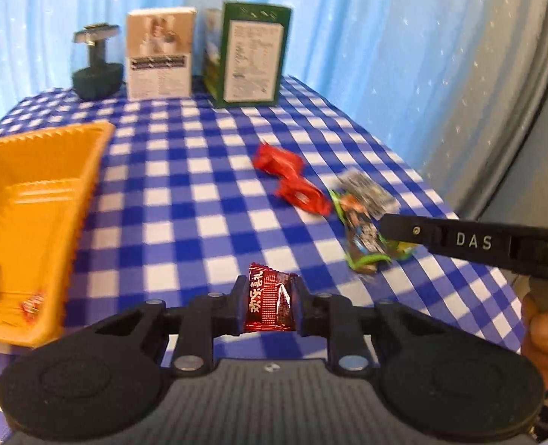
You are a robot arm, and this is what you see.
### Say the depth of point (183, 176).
Roughly 13.0 in from the viewpoint.

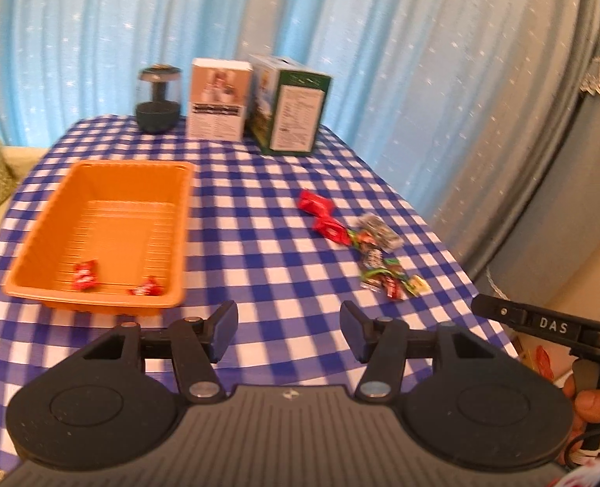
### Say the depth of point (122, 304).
Roughly 9.0 in from the viewpoint.

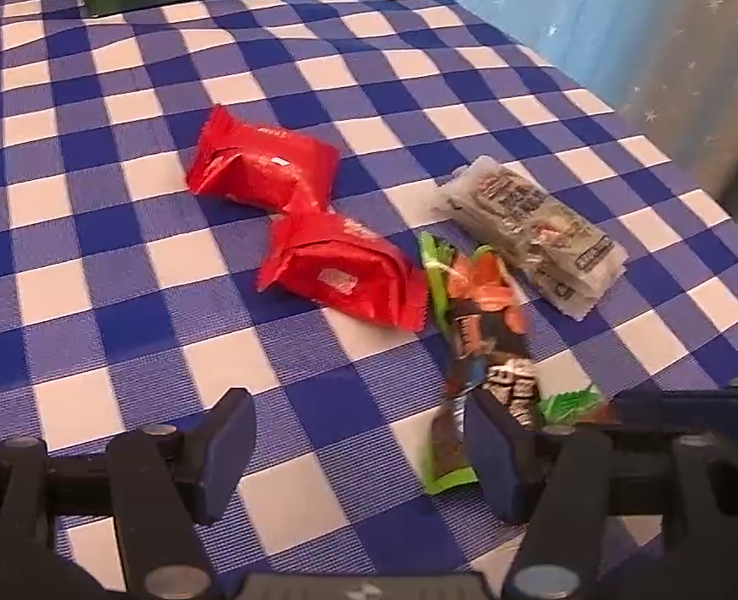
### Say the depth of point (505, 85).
Roughly 14.7 in from the viewpoint.

